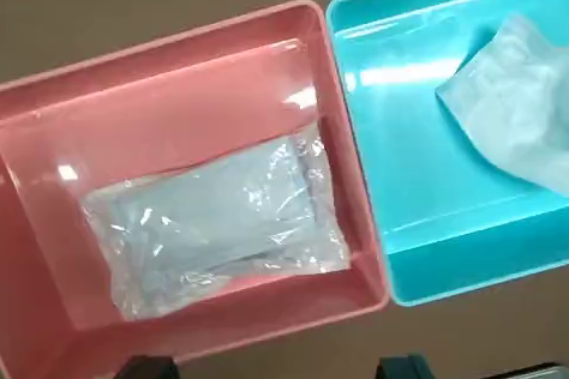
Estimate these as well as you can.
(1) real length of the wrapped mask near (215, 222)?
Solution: 22.5 cm
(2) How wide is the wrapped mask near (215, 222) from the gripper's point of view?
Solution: 11.3 cm
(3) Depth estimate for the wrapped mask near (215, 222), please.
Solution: 42.4 cm
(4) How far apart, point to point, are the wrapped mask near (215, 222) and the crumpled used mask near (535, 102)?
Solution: 30.9 cm
